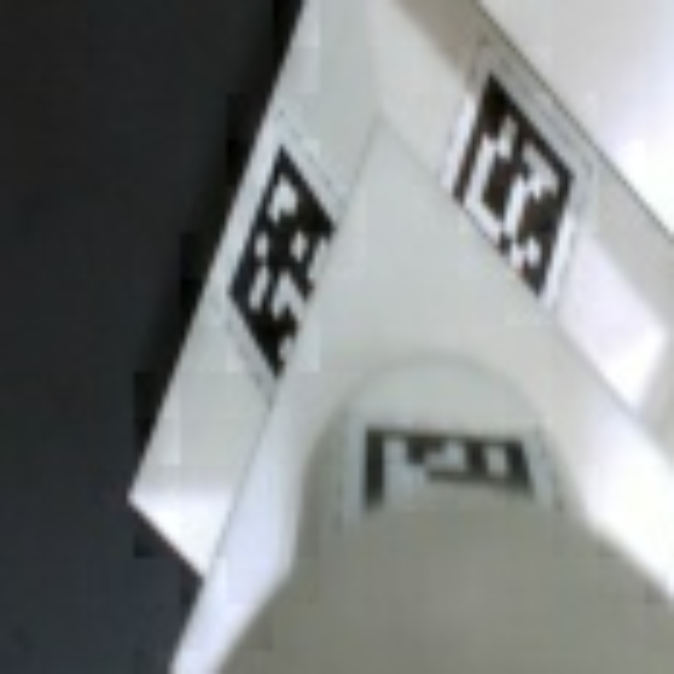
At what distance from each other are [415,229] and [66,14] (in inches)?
3.68

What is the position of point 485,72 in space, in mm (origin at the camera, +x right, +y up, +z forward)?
(28, 28, 174)

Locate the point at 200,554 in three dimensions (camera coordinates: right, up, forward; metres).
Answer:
(-0.028, -0.025, 0.190)

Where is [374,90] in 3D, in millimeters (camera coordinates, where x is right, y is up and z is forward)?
(7, 26, 168)

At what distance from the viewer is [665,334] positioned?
18.0cm

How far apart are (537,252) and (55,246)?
100mm

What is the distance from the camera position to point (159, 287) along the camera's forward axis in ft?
0.641

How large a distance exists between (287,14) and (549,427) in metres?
0.082

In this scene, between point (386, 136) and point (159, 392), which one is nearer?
point (386, 136)

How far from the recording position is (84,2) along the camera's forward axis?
18.8 cm

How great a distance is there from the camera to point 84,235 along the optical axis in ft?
0.638

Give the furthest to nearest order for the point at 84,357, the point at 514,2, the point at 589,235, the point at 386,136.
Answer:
the point at 84,357, the point at 589,235, the point at 514,2, the point at 386,136

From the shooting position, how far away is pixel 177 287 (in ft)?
0.640

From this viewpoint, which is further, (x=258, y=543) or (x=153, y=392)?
(x=153, y=392)

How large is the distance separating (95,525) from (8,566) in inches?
0.80

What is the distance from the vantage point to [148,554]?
0.203m

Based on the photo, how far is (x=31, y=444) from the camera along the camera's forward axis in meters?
0.201

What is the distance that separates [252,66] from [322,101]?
0.021m

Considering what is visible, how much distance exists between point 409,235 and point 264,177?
0.059 m

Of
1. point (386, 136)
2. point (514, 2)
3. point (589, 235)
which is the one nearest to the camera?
point (386, 136)

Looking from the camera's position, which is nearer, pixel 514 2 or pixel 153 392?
pixel 514 2

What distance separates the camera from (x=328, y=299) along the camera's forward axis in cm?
13.0

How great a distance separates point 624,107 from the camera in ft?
0.515
